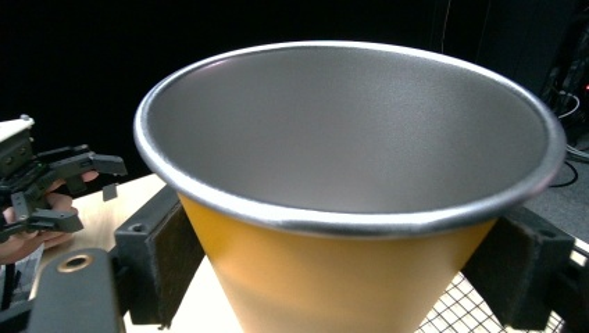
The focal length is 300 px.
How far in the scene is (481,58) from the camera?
1480mm

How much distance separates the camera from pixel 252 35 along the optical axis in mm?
986

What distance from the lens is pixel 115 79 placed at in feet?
2.779

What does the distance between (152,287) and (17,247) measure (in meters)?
0.423

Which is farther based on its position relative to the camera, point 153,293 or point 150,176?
point 150,176

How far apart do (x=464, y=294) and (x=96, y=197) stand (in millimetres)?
555

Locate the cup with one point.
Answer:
(347, 208)

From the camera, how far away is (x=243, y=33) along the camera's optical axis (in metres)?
0.971

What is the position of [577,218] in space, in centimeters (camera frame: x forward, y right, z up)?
(118.3, 111.6, -20.7)

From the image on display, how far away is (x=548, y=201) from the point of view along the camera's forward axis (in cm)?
125.8

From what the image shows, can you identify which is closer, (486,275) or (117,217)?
(486,275)

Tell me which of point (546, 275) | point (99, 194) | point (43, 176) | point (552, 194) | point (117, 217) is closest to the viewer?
point (546, 275)

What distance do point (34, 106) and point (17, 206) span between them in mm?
659

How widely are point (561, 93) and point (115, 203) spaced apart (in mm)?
1878

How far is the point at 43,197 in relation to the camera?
0.355 meters

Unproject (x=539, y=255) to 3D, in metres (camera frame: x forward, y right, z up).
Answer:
(0.063, 0.052, -0.019)

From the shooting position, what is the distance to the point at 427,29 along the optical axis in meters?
1.341

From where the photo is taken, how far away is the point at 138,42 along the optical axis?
829 mm
